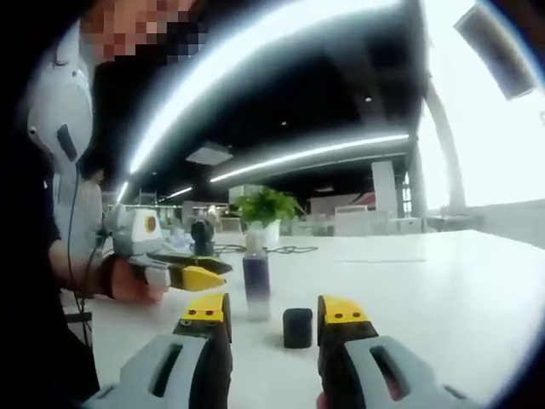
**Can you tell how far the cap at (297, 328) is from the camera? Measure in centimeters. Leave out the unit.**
14.8

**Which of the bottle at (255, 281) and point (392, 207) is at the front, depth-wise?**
bottle at (255, 281)

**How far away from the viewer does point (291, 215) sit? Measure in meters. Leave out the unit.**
0.983

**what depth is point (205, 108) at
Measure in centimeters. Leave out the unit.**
243.5

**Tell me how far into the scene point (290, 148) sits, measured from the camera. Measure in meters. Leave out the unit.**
4.089

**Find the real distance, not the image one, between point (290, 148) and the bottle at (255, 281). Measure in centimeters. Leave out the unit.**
419.1

